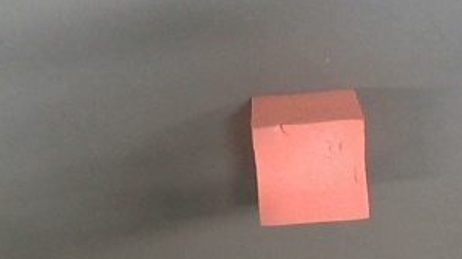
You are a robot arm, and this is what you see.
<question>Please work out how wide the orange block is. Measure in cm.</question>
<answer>A grasp on the orange block requires a jaw opening of about 6.0 centimeters.</answer>
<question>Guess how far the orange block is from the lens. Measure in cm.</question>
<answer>The orange block is at a depth of 32.9 centimeters.</answer>
